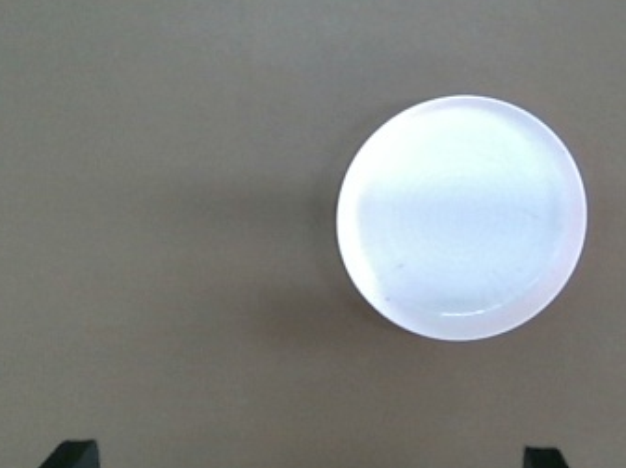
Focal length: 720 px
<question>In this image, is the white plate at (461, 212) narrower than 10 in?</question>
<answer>yes</answer>
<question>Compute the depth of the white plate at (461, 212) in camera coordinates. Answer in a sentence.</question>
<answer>The white plate at (461, 212) sits 54.8 cm from the camera.</answer>
